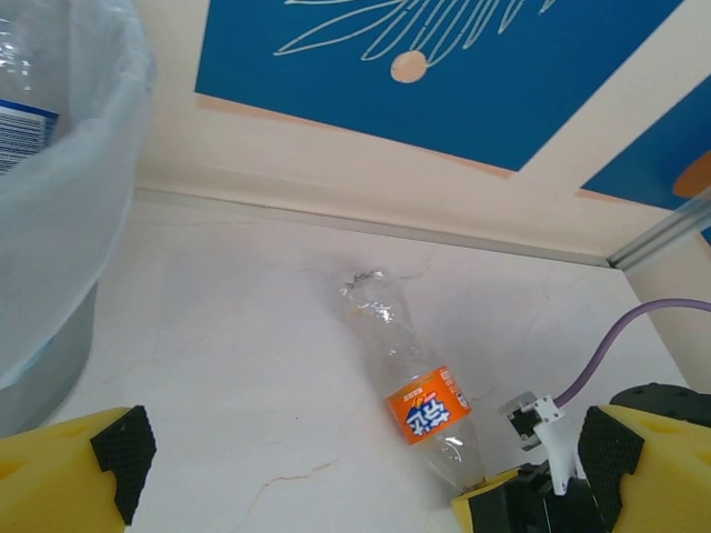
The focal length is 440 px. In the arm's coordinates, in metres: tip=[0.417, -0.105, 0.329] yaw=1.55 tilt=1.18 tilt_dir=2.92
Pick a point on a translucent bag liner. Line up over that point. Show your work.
Translucent bag liner: pixel (66, 166)
Spot straight below the gripper: below the image
Gap right in the image: about -0.088 m
Gap up in the image: about 0.077 m
Image right, in the arm's axes = (cos(yaw), sin(yaw)) = (cos(1.55), sin(1.55)) = (0.021, 1.000)
Image up, in the arm's axes = (-sin(yaw), cos(yaw)) = (-1.000, 0.021)
Move = gap right * image right + gap up * image up = -0.088 * (0.021, 1.000) + 0.077 * (-1.000, 0.021) = (-0.079, -0.086) m
Target = tip + move = (0.417, -0.105) + (-0.079, -0.086) = (0.338, -0.191) m
Distance to move = sqrt((-0.079)^2 + (-0.086)^2) = 0.117 m
Lined up to begin with (within 0.02 m)? 0.117 >= 0.02, so no
